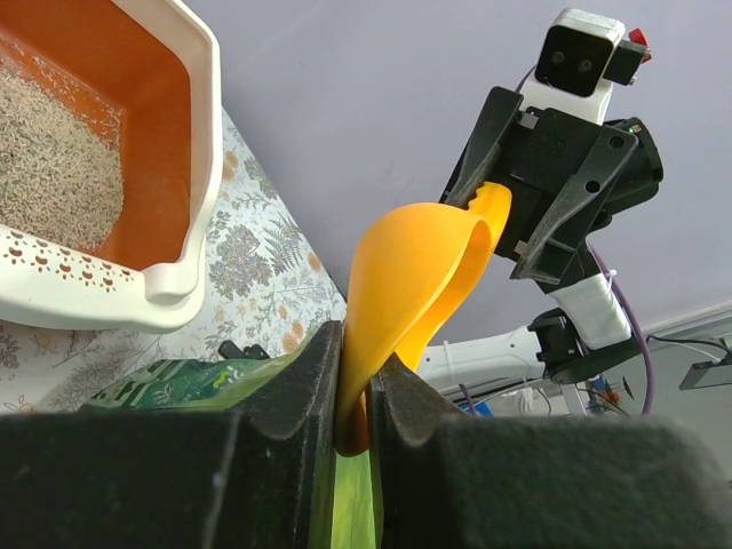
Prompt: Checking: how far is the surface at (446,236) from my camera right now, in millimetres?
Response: 151 millimetres

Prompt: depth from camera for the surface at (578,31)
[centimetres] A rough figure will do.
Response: 27 centimetres

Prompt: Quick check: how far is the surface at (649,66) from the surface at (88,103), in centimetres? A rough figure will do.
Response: 78 centimetres

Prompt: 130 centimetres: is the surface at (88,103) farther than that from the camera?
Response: no

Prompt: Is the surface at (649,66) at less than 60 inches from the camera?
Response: yes

